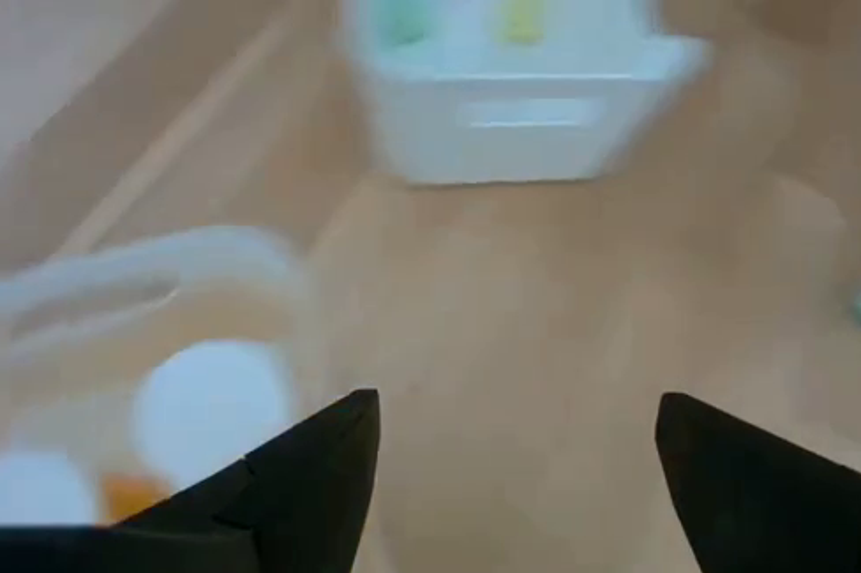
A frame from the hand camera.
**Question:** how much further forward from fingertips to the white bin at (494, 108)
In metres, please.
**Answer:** Approximately 0.151 m.

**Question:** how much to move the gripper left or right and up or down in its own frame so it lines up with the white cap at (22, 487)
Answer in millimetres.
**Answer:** Left 129 mm, down 37 mm.

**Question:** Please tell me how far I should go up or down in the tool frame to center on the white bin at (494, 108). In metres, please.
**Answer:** Up 0.058 m.

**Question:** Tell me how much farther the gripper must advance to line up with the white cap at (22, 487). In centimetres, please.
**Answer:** Approximately 2.9 cm.

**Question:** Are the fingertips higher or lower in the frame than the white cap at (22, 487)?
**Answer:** Higher.

